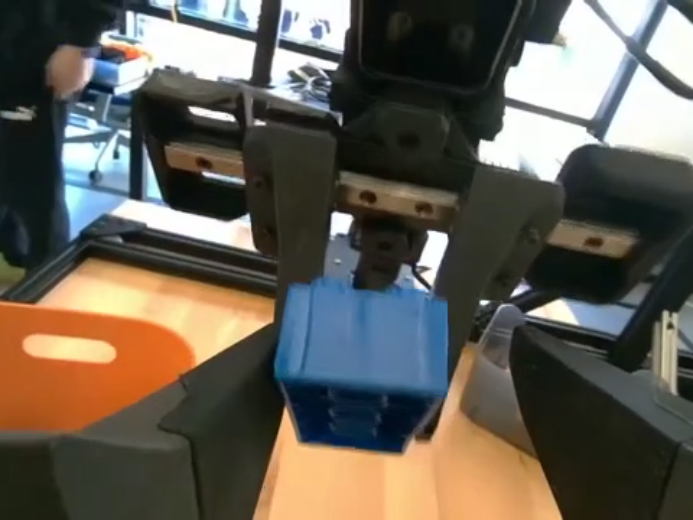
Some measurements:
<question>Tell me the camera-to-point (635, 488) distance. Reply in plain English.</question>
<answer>About 0.064 metres.</answer>
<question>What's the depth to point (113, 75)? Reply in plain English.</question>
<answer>Looks like 1.572 metres.</answer>
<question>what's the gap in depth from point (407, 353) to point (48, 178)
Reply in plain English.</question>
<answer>It's 0.951 metres farther away.</answer>
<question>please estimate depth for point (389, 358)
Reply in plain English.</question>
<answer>Its depth is about 0.081 metres.</answer>
